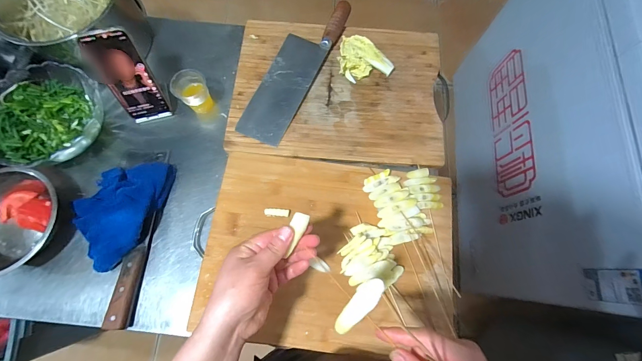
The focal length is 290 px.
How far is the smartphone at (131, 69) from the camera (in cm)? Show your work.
Opposite edges: (93, 31), (153, 120)
Physical size across the view ≈ 18.2 cm
Apparent size = √((153 - 93)² + (120 - 31)²) = 107 px
Depth = focal length · physical size / apparent size = 290 · 18.2 / 107 = 49.3 cm
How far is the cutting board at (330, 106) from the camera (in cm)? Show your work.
Opposite edges: (230, 107), (442, 123)
Physical size across the view ≈ 40.8 cm
Apparent size = √((442 - 230)² + (123 - 107)²) = 213 px
Depth = focal length · physical size / apparent size = 290 · 40.8 / 213 = 55.5 cm
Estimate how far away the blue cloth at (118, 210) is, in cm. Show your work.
Opposite edges: (88, 255), (175, 168)
Physical size across the view ≈ 20.1 cm
Apparent size = √((175 - 88)² + (255 - 168)²) = 123 px
Depth = focal length · physical size / apparent size = 290 · 20.1 / 123 = 47.4 cm
